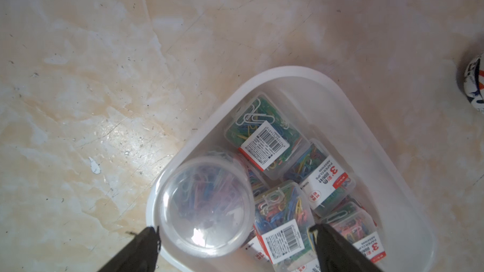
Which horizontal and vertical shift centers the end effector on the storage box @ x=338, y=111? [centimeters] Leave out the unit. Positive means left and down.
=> (-7.5, -4.5)
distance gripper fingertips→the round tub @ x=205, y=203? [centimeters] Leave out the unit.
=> 2.8
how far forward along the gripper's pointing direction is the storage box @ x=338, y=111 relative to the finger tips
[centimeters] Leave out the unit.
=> 6.6
